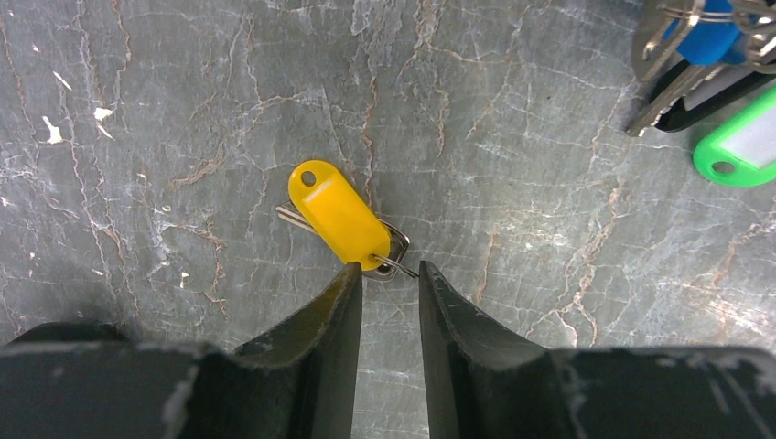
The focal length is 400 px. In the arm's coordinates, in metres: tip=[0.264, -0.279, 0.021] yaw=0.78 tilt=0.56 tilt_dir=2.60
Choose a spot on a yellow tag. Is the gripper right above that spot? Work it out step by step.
Yellow tag: at (335, 210)
Spot straight below the gripper: (390, 265)
Offset right in the picture ≈ -0.018 m
Offset up in the picture ≈ 0.025 m
Picture right, in the arm's axes = (cos(yaw), sin(yaw)) = (cos(0.78), sin(0.78)) = (0.711, 0.703)
Picture up, in the arm's axes = (-sin(yaw), cos(yaw)) = (-0.703, 0.711)
Move = offset right · picture right + offset up · picture up = -0.018 · (0.711, 0.703) + 0.025 · (-0.703, 0.711) = (-0.030, 0.005) m
Target = tip + move = (0.264, -0.279) + (-0.030, 0.005) = (0.234, -0.274) m
Distance to move = √((-0.030)² + 0.005²) = 0.030 m
Lined up (within 0.02 m)? 0.030 ≥ 0.02, so no
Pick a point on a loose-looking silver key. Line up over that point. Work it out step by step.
Loose-looking silver key: at (680, 84)
Spot straight below the gripper: (390, 265)
Offset right in the picture ≈ 0.089 m
Offset up in the picture ≈ 0.066 m
Picture right, in the arm's axes = (cos(yaw), sin(yaw)) = (cos(0.78), sin(0.78)) = (0.711, 0.703)
Picture up, in the arm's axes = (-sin(yaw), cos(yaw)) = (-0.703, 0.711)
Move = offset right · picture right + offset up · picture up = 0.089 · (0.711, 0.703) + 0.066 · (-0.703, 0.711) = (0.017, 0.109) m
Target = tip + move = (0.264, -0.279) + (0.017, 0.109) = (0.281, -0.170) m
Distance to move = √(0.017² + 0.109²) = 0.110 m
Already lined up (within 0.02 m)? 0.110 ≥ 0.02, so no
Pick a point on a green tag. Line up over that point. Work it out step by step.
Green tag: at (734, 155)
Spot straight below the gripper: (390, 265)
Offset right in the picture ≈ 0.107 m
Offset up in the picture ≈ 0.045 m
Picture right, in the arm's axes = (cos(yaw), sin(yaw)) = (cos(0.78), sin(0.78)) = (0.711, 0.703)
Picture up, in the arm's axes = (-sin(yaw), cos(yaw)) = (-0.703, 0.711)
Move = offset right · picture right + offset up · picture up = 0.107 · (0.711, 0.703) + 0.045 · (-0.703, 0.711) = (0.044, 0.107) m
Target = tip + move = (0.264, -0.279) + (0.044, 0.107) = (0.308, -0.172) m
Distance to move = √(0.044² + 0.107²) = 0.116 m
Already lined up (within 0.02 m)? 0.116 ≥ 0.02, so no
